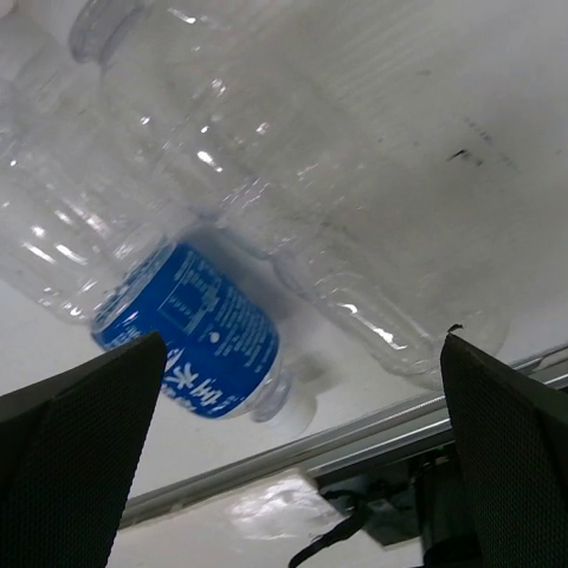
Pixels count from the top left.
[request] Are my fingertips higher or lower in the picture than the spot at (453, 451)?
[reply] higher
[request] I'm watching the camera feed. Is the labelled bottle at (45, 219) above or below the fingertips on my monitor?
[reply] above
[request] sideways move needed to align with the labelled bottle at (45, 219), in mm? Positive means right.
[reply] -135
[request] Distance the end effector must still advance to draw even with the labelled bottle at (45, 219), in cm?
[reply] 9.3
